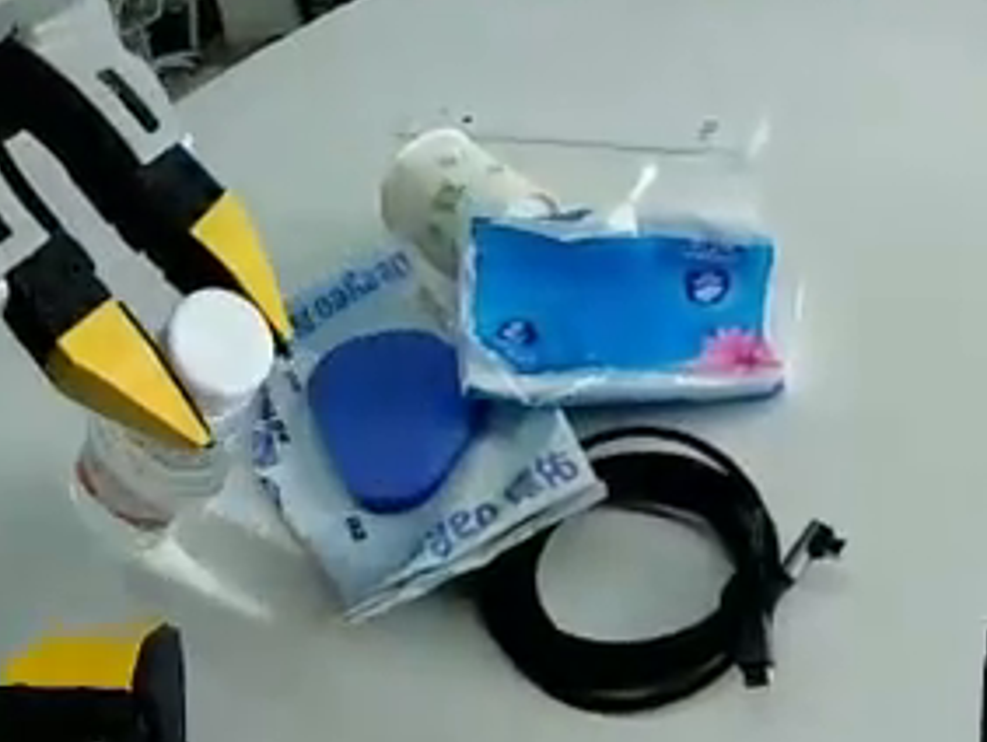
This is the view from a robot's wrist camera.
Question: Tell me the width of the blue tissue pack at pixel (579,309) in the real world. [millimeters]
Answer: Maybe 75 mm.

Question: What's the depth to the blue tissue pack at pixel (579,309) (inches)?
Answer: Around 12.8 in.

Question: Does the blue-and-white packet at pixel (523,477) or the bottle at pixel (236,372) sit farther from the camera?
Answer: That's the blue-and-white packet.

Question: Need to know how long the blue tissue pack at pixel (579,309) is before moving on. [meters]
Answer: Best guess, 0.141 m.

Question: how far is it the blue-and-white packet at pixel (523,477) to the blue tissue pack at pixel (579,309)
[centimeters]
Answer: That's roughly 8.0 cm.

